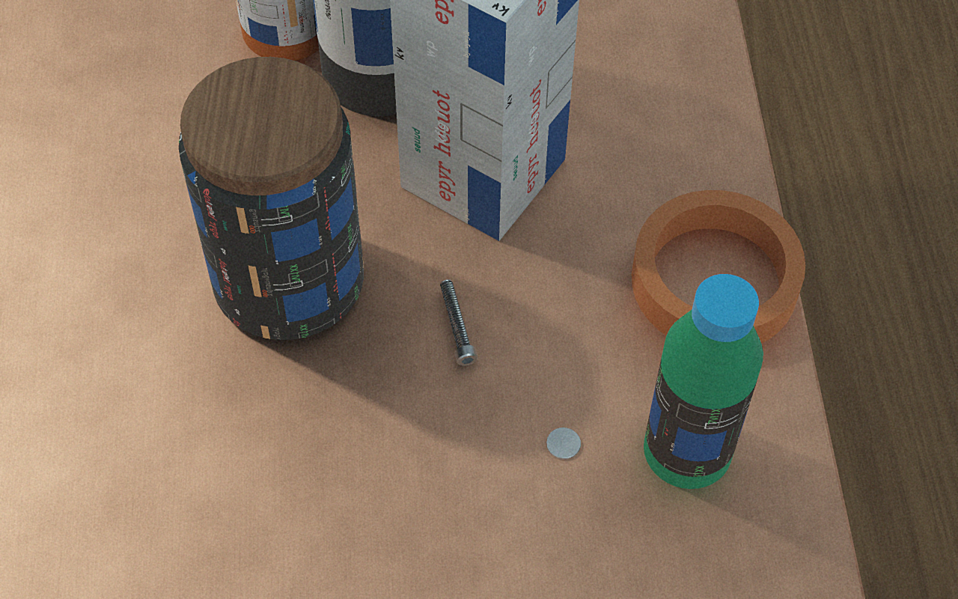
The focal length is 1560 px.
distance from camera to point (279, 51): 39.6 inches
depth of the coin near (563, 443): 34.0 inches
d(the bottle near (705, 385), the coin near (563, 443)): 5.0 inches
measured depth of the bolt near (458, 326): 35.3 inches
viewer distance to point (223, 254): 32.9 inches
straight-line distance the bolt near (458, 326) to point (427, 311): 1.0 inches
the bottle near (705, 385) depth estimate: 29.9 inches
